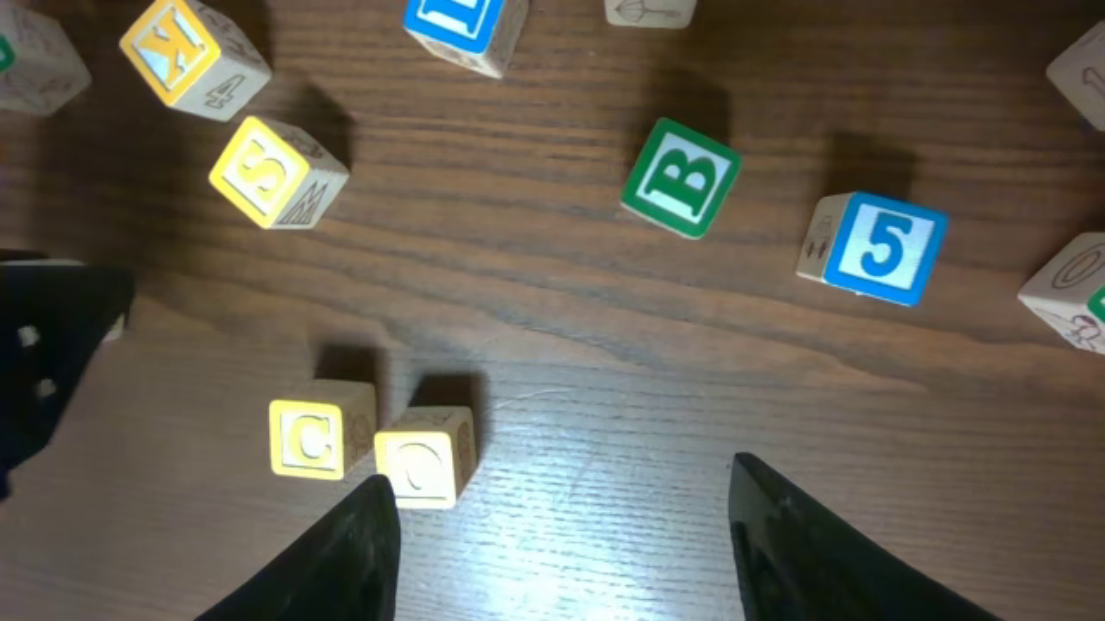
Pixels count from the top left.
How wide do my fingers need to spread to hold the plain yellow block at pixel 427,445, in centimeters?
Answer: 3.8 centimeters
